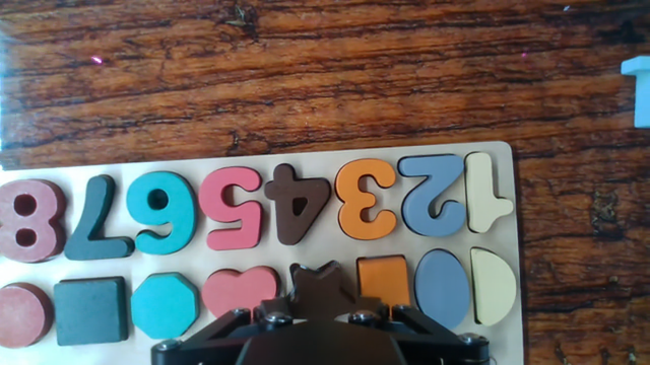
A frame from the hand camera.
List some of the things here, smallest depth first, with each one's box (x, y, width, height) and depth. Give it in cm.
1. red circle block: [0, 283, 54, 66]; 24.1 cm
2. wooden number block: [64, 175, 70, 86]; 24.2 cm
3. dark green square block: [54, 277, 74, 69]; 24.2 cm
4. wooden number block: [0, 179, 66, 84]; 24.4 cm
5. teal octagon block: [131, 273, 68, 66]; 24.4 cm
6. red heart block: [201, 267, 78, 50]; 24.5 cm
7. wooden number block: [198, 167, 65, 83]; 24.6 cm
8. wooden number block: [335, 159, 62, 81]; 24.8 cm
9. wooden number block: [265, 164, 66, 81]; 24.8 cm
10. orange square block: [356, 256, 54, 51]; 24.8 cm
11. wooden number block: [127, 171, 70, 83]; 25.0 cm
12. blue oval block: [414, 249, 56, 81]; 25.3 cm
13. light blue plastic part: [398, 155, 68, 82]; 25.3 cm
14. wooden puzzle board: [0, 142, 524, 223]; 25.4 cm
15. wooden number block: [470, 248, 47, 77]; 25.7 cm
16. wooden number block: [465, 152, 49, 81]; 25.7 cm

